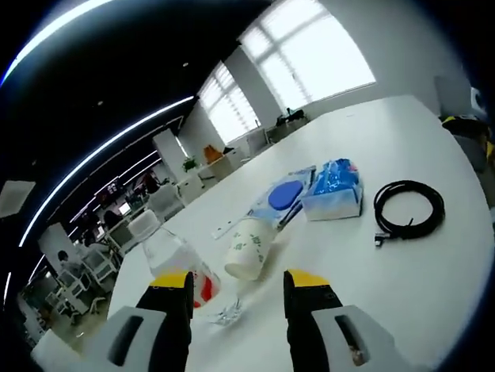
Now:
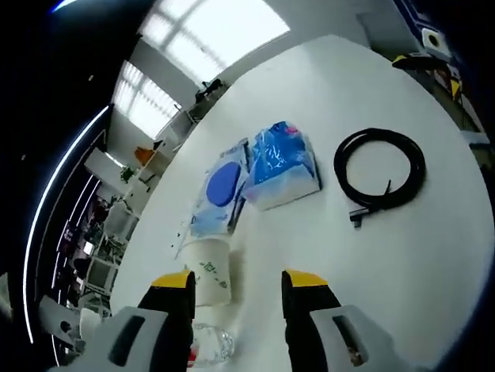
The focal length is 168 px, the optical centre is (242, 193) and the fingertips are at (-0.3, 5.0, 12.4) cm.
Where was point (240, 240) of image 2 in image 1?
[284, 238]
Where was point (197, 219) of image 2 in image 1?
[254, 213]
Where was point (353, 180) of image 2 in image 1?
[386, 214]
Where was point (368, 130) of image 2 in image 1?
[407, 182]
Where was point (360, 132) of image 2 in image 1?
[401, 181]
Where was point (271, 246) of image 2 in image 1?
[308, 246]
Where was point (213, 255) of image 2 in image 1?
[263, 234]
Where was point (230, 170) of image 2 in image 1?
[293, 187]
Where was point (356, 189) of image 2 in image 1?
[385, 219]
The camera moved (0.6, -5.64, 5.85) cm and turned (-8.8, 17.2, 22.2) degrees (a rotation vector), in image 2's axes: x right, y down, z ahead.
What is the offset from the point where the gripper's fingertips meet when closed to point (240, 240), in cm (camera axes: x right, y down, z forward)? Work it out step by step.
Same point in image 1: (284, 238)
Lens distortion: small
Without the rotation = (284, 238) rotated by (8.8, -17.2, -22.2) degrees = (242, 202)
Shift in y = 202 - 240 = -38 px
Pixels from centre = 202 - 193 = 9 px
Depth = (focal length × move down - pixels from centre × move ahead) / shift = (168 × (-5.64) - 9 × 5.85) / (-38) = (-947.52 - 52.65) / (-38) = -1000.17 / (-38) = 26.3 cm
Right of the camera = (x - centre x) × depth / focal length = (240 - 242) × 26.3 / 168 = -0.3 cm
Down from the camera = (y - centre y) × depth / focal length = (240 - 193) × 26.3 / 168 = 7.4 cm
Offset = (right, down, depth) - fingertips = (-0.3, 7.4, 26.3) - (-0.3, 5.0, 12.4) = (0.0, 2.4, 13.9) cm
Between the fingers? no
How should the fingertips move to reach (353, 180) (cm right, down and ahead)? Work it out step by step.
Same point in image 1: (386, 214)
Lens distortion: too large to triangulate
Depth by eye ≈ 18.0 cm
Right of the camera ≈ 14.3 cm
Down from the camera ≈ -1.7 cm
Offset = (right, down, depth) - fingertips = (14.3, -1.7, 18.0) - (-0.3, 5.0, 12.4) = (14.6, -6.7, 5.6) cm
Between the fingers? no
